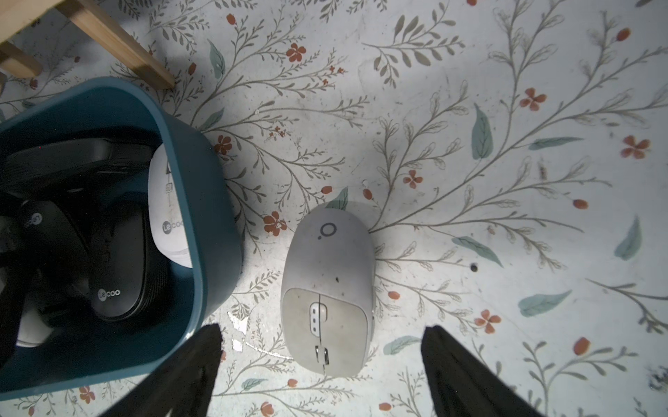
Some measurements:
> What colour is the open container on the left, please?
Dark teal blue
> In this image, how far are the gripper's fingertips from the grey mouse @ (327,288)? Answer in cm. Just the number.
4.6
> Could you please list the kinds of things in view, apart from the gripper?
Computer mice, an open bin, and a piece of light wood
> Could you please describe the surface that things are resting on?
A whitish surface with a floral and leaf pattern
